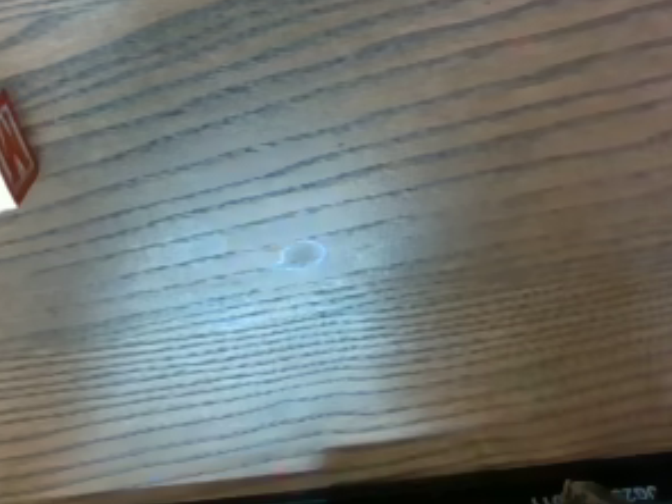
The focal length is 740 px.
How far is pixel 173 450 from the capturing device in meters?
0.293

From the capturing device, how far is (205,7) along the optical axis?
0.702 ft

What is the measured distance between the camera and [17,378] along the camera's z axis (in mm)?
269

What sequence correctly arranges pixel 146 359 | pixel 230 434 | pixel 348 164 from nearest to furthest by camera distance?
pixel 348 164
pixel 146 359
pixel 230 434

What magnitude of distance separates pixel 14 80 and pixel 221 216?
80 mm

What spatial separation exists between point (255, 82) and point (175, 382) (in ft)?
0.392

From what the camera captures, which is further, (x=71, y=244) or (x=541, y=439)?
(x=541, y=439)

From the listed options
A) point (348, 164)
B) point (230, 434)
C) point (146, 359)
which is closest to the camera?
point (348, 164)

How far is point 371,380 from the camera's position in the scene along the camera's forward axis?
285mm

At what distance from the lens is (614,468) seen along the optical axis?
303mm

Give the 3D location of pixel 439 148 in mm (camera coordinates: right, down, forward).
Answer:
(31, -33, 244)

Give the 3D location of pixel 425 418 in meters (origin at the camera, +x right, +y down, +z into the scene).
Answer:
(0.033, 0.065, 0.296)

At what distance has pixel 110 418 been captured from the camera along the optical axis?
282mm

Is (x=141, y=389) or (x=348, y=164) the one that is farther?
(x=141, y=389)

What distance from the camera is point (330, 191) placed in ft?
0.809

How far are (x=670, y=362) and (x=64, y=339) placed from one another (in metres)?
0.222

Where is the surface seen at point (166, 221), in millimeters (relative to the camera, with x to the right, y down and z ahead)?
(-58, -10, 245)

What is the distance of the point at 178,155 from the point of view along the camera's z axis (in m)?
0.234

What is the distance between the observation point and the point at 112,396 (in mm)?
277

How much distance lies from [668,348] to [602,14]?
12.7 cm

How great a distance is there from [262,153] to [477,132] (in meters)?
0.068

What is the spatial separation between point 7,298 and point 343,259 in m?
0.122

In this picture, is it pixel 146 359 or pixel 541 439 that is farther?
pixel 541 439
